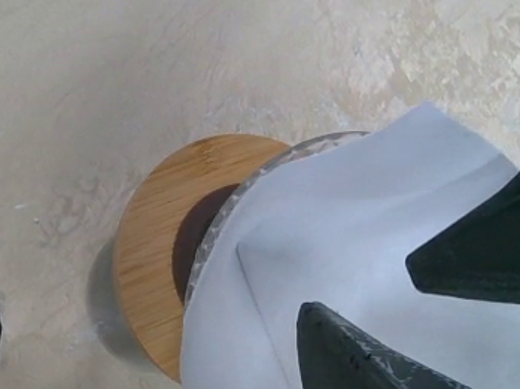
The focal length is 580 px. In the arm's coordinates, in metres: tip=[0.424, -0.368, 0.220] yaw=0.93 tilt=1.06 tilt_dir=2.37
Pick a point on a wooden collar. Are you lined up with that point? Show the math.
Wooden collar: at (149, 243)
Where the gripper would land if lowered straight down: (83, 331)
Offset right in the picture ≈ 0.011 m
Offset up in the picture ≈ 0.027 m
Picture right, in the arm's axes = (cos(yaw), sin(yaw)) = (cos(0.93), sin(0.93)) = (0.598, 0.802)
Picture up, in the arm's axes = (-sin(yaw), cos(yaw)) = (-0.802, 0.598)
Move = offset right · picture right + offset up · picture up = 0.011 · (0.598, 0.802) + 0.027 · (-0.802, 0.598) = (-0.015, 0.025) m
Target = tip + move = (0.424, -0.368) + (-0.015, 0.025) = (0.409, -0.343) m
Distance to move = √((-0.015)² + 0.025²) = 0.029 m
Lined up (within 0.02 m)? 0.029 ≥ 0.02, so no
